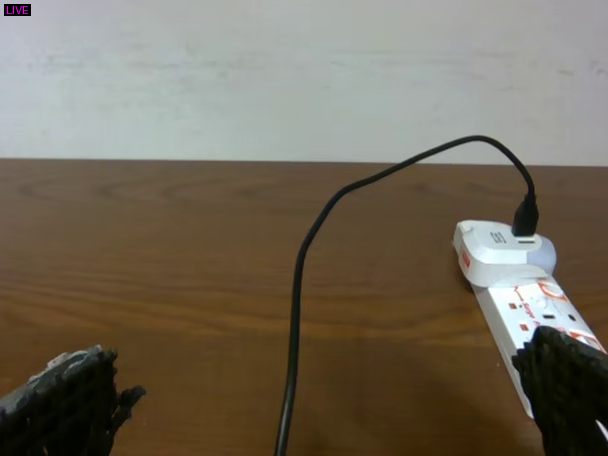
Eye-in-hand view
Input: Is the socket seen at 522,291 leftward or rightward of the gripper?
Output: right
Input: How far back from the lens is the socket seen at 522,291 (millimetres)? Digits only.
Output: 324
